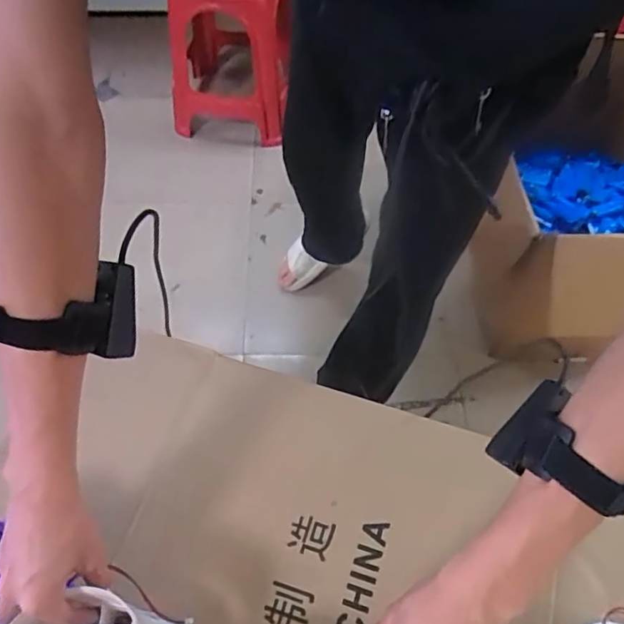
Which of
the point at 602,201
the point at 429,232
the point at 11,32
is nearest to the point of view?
the point at 11,32

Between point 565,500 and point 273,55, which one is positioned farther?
point 273,55

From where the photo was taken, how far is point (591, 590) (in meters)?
0.53

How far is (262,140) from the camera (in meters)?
1.73

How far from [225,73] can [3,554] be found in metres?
1.74

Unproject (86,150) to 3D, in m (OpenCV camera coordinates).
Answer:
(-0.128, -0.091, 0.328)

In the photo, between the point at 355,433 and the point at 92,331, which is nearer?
the point at 92,331

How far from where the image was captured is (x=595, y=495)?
33.4 centimetres

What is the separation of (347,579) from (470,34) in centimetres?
47.7

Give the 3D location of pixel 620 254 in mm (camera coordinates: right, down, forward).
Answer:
(545, -100, 1044)

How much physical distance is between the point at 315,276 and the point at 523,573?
1.10 meters

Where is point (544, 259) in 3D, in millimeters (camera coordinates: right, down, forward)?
(409, -89, 1034)

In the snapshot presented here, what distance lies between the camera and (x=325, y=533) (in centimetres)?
55.0

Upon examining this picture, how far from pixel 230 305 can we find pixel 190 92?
713mm

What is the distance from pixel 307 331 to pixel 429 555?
88.0 cm

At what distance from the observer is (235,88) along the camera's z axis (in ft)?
6.21

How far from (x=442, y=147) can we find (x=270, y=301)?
943 mm

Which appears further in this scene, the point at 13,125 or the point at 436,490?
the point at 436,490

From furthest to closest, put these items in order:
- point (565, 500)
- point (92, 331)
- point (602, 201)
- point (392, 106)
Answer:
1. point (602, 201)
2. point (392, 106)
3. point (92, 331)
4. point (565, 500)

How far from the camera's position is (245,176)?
1.65 metres

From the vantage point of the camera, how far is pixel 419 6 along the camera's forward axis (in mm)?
477

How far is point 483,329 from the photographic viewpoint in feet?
4.28

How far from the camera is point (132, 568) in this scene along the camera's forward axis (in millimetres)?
522
